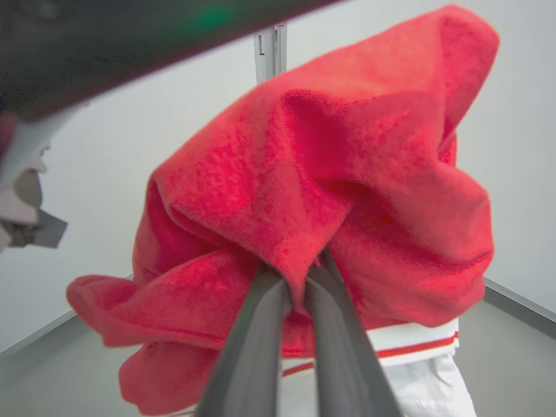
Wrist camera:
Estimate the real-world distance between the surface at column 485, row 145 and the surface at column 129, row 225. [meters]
~0.636 meters
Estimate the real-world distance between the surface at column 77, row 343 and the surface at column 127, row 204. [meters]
~0.295 meters
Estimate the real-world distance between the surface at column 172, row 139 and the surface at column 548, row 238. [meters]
~0.664 meters
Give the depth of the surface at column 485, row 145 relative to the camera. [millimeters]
~443 millimeters
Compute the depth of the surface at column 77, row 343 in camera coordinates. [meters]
~0.546 meters
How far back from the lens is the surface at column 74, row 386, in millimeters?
~486 millimeters
